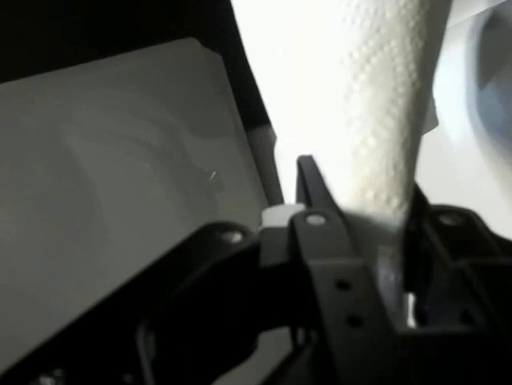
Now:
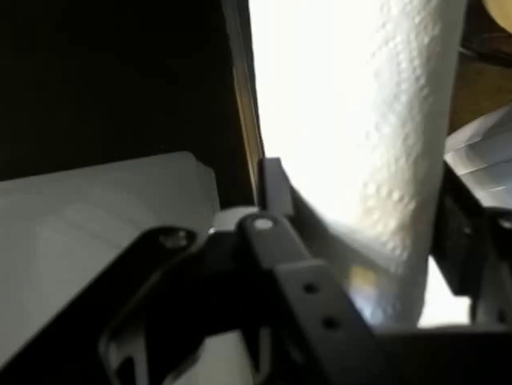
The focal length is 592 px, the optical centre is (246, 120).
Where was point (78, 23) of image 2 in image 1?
out of view
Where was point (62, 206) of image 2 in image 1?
[74, 103]
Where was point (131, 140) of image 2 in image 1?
[136, 40]
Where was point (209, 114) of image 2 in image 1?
[211, 6]
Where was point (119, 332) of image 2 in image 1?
on the gripper
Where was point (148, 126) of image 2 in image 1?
[151, 24]
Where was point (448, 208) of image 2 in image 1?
on the gripper
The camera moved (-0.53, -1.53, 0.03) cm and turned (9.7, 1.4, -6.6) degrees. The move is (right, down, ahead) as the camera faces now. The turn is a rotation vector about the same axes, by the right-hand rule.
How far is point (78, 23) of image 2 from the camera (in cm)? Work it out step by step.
Match in image 1: out of view, so can't triangulate
Depth ≈ 66.3 cm
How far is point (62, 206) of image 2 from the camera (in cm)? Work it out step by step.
Match in image 1: (74, 103)
Lens distortion: small
Corrected for the turn = (74, 103) rotated by (-9.7, -1.4, 6.6) degrees = (54, 183)
Parallax in y = 183 - 206 = -23 px
Pixels from centre = 183 - 120 = 63 px
Depth = (focal length · move down - pixels from centre · move ahead) / parallax = (592 · (-1.53) - 63 · 0.03) / (-23) = (-905.76 - 1.89) / (-23) = -907.65 / (-23) = 39.5 cm
